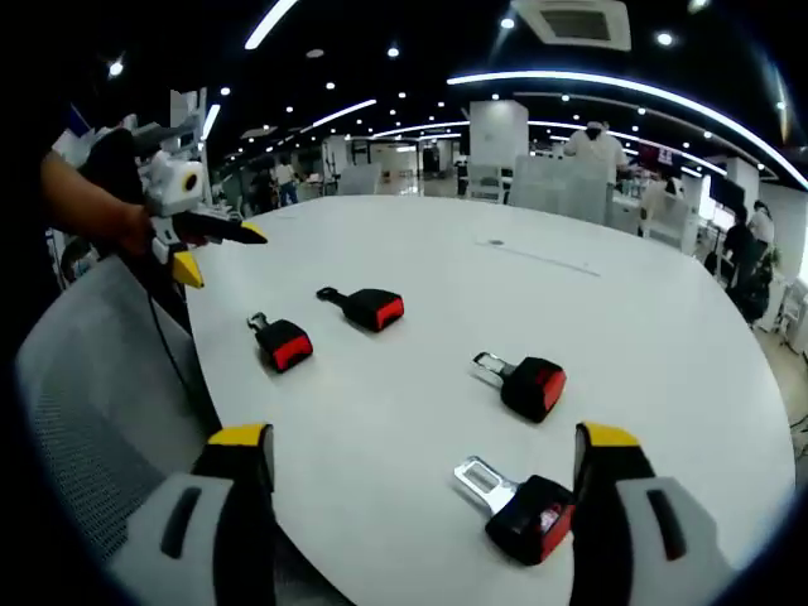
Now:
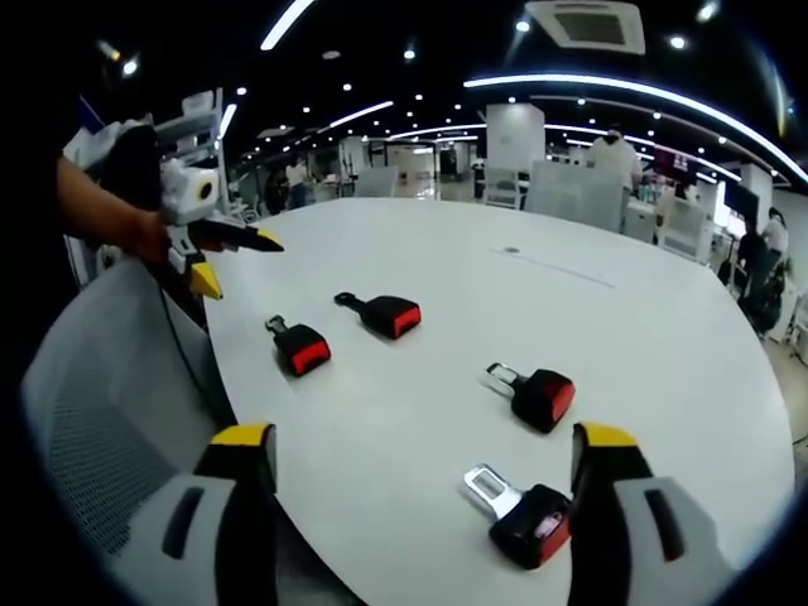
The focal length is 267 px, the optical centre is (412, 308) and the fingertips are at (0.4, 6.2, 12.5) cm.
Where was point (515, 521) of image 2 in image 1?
[512, 516]
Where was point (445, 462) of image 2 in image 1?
[435, 457]
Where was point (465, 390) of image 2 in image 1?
[452, 382]
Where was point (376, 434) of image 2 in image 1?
[362, 430]
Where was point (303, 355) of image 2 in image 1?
[284, 350]
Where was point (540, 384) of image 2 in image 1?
[530, 373]
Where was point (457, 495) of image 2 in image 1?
[449, 490]
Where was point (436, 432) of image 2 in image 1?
[423, 425]
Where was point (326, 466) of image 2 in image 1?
[312, 464]
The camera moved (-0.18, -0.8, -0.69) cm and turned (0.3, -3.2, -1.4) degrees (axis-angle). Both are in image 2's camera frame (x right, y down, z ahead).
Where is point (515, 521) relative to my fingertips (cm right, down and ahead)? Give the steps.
Same point in image 1: (512, 516)
Lens distortion: too large to triangulate
Estimated depth ≈ 11.0 cm
Right of the camera ≈ 6.0 cm
Down from the camera ≈ 12.5 cm
Offset = (right, down, depth) − fingertips = (6.0, 12.5, 11.0) − (0.4, 6.2, 12.5) = (5.6, 6.3, -1.5) cm
Between the fingers? no
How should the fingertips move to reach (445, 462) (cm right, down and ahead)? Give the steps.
Same point in image 1: (435, 457)
Lens distortion: too large to triangulate
Estimated depth ≈ 17.9 cm
Right of the camera ≈ 2.5 cm
Down from the camera ≈ 11.8 cm
Offset = (right, down, depth) − fingertips = (2.5, 11.8, 17.9) − (0.4, 6.2, 12.5) = (2.1, 5.6, 5.4) cm
Between the fingers? no
